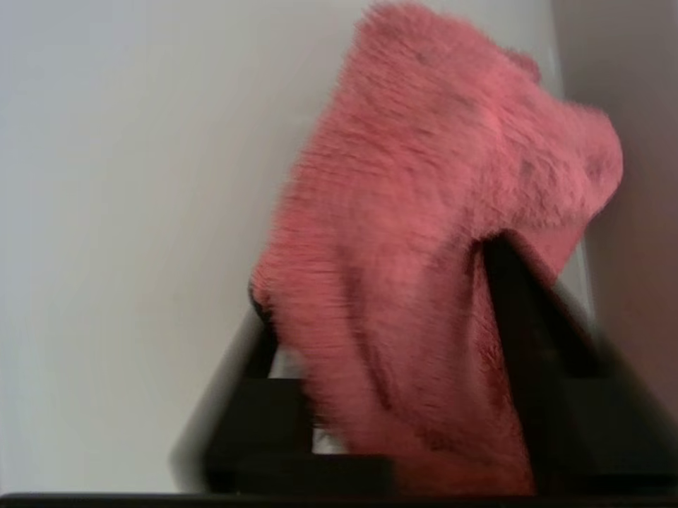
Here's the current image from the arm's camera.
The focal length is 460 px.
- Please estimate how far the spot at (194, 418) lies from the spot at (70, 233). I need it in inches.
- Approx. 3.2 inches.
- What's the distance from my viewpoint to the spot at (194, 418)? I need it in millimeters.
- Approx. 172 millimeters.
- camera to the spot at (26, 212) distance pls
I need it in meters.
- Approx. 0.171 meters.
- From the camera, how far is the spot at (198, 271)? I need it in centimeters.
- Approx. 17.3 centimeters.
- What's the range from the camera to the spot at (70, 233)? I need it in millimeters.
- Approx. 172 millimeters.
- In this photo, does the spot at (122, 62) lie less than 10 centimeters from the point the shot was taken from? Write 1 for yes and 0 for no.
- 0
